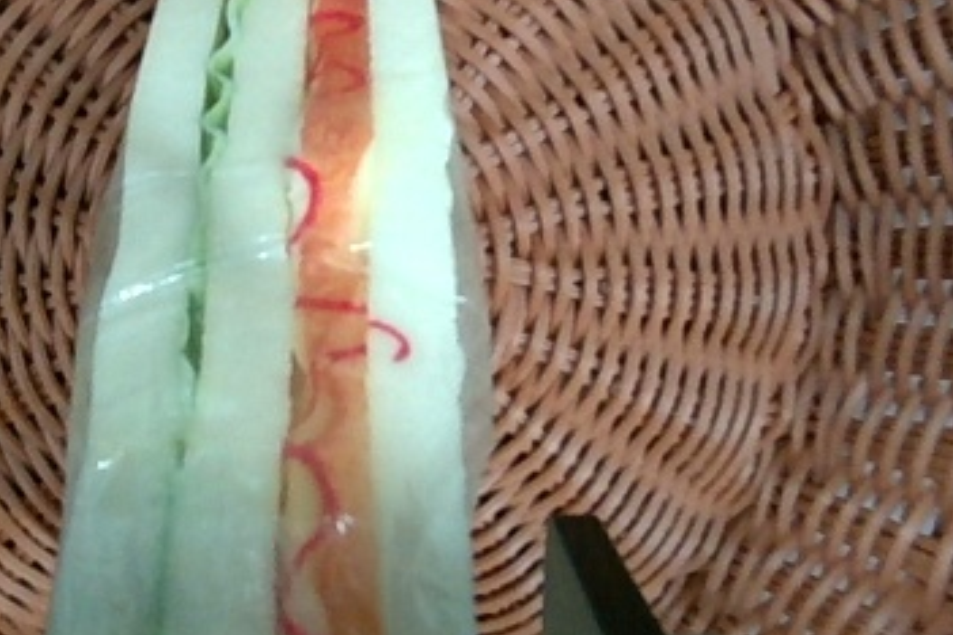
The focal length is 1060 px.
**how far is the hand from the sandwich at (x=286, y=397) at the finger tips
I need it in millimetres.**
Approx. 39 millimetres.

